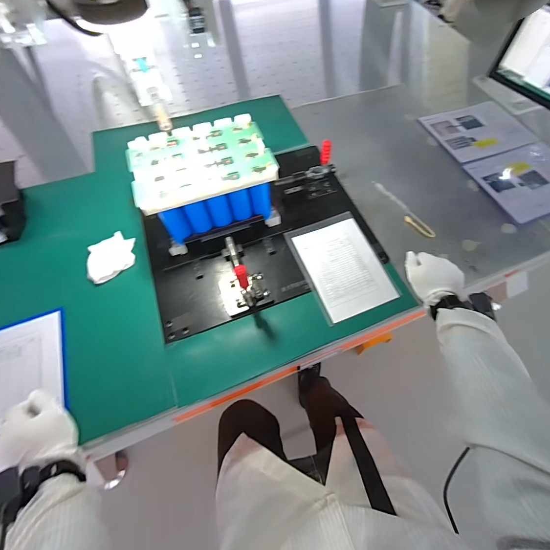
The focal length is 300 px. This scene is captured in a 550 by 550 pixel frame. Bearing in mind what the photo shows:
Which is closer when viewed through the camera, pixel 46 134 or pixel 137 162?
pixel 137 162

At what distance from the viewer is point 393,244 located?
2.070ft

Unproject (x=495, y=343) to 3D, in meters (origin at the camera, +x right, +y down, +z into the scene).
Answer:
(0.318, 0.097, 0.405)

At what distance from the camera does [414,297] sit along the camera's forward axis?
580 millimetres

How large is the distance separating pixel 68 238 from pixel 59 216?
55 millimetres

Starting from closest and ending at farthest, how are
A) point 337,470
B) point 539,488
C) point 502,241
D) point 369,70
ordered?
point 539,488 < point 337,470 < point 502,241 < point 369,70

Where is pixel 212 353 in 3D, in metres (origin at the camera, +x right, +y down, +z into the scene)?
(-0.108, 0.140, 0.570)

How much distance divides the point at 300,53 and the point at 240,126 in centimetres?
65.5

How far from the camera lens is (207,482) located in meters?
0.667

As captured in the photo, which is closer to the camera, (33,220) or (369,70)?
(33,220)

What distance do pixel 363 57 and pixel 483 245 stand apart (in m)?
1.421

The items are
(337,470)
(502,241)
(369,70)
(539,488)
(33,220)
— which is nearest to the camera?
(539,488)

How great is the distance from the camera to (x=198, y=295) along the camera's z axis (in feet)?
2.021

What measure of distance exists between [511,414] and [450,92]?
1.451 m

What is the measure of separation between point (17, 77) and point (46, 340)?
3.726ft

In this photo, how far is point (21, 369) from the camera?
22.82 inches

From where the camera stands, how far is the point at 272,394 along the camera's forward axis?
118.0cm

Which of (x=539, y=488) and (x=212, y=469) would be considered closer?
(x=539, y=488)

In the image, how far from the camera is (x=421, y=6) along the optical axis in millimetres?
1142

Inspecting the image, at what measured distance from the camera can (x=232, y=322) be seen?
589mm

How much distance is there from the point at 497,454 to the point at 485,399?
58 millimetres

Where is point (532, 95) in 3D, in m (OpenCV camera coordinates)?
(0.596, -0.414, 0.604)

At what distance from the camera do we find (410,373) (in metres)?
1.104
